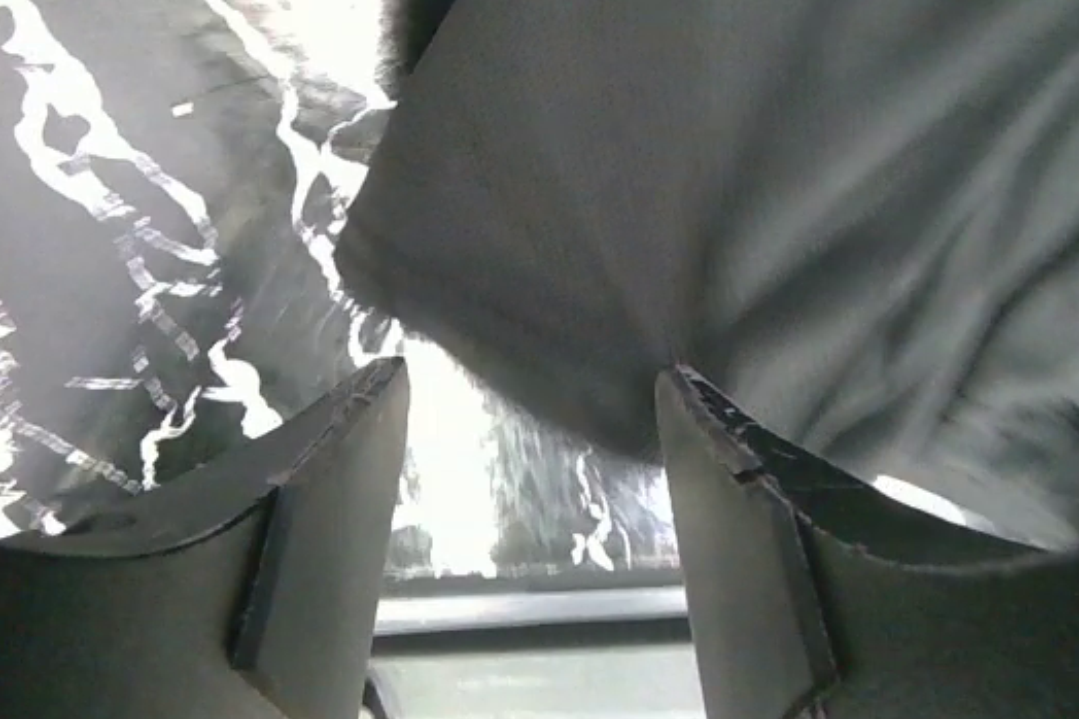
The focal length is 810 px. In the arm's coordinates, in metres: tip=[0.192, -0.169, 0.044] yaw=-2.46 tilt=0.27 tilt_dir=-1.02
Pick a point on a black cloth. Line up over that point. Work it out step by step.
Black cloth: pixel (802, 93)
Going straight down, the gripper lands at: (529, 315)
Gap right in the picture ≈ 0.049 m
Gap up in the picture ≈ 0.048 m
Picture right, in the arm's axes = (cos(yaw), sin(yaw)) = (cos(-2.46), sin(-2.46)) = (-0.777, -0.630)
Picture up, in the arm's axes = (-sin(yaw), cos(yaw)) = (0.630, -0.777)
Move = gap right × picture right + gap up × picture up = 0.049 × (-0.777, -0.630) + 0.048 × (0.630, -0.777) = (-0.008, -0.068) m
Goal = tip + move = (0.192, -0.169) + (-0.008, -0.068) = (0.184, -0.237) m
Distance to move = √((-0.008)² + (-0.068)²) = 0.068 m
Already lined up (within 0.02 m)? 0.068 ≥ 0.02, so no
